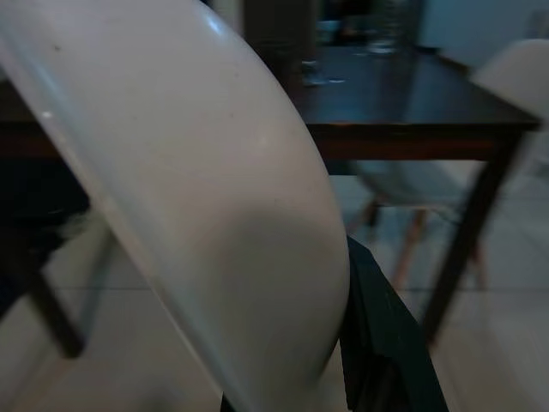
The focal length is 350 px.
How far is the point at column 202, row 309 from where the picture was taken?
Options: 6 cm | 27 cm | 13 cm | 3 cm

6 cm

Taking 5 cm as the threshold, is the point at column 353, row 260 beyond it from the camera?
Options: No | Yes

Yes

Is the point at column 334, row 312 in excess of 10 cm from the lens?
Options: Yes | No

No

How much distance separates the camera from the point at column 330, row 242?
Options: 29 cm | 14 cm | 7 cm | 59 cm

7 cm

